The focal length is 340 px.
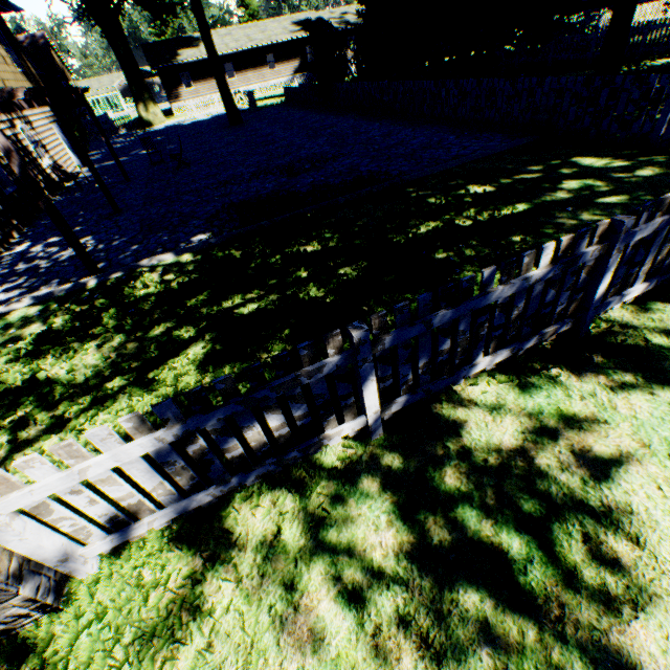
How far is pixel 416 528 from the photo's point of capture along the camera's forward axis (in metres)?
2.49

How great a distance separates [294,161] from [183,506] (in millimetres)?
11862

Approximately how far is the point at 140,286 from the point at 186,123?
30.8 m

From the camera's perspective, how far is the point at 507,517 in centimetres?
244

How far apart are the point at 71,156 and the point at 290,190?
670 inches

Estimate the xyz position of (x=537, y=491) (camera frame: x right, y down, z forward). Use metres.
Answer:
(1.53, 1.19, 2.54)

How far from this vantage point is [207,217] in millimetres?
8805

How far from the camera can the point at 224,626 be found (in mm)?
2238

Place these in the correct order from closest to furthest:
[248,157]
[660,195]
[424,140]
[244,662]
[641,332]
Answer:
[244,662]
[641,332]
[660,195]
[424,140]
[248,157]

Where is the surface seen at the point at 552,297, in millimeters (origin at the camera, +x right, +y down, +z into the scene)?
(2026, -347, 3125)

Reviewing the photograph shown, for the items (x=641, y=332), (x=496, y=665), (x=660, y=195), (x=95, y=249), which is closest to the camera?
(x=496, y=665)

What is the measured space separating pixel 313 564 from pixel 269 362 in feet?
7.34

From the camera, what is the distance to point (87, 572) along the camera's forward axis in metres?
2.54

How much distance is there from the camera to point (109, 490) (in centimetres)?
229

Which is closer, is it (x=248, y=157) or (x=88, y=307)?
(x=88, y=307)

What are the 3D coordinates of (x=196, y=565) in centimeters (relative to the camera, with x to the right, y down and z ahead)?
(-105, 175, 255)

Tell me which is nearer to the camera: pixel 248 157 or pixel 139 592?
pixel 139 592

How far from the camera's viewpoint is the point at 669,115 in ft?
22.3

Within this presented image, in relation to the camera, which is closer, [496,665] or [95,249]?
[496,665]

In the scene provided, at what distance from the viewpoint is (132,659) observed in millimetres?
2191

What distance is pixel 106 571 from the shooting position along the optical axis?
257 cm

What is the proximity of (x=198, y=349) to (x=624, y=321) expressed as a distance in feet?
16.8

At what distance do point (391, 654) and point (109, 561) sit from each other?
2182 mm
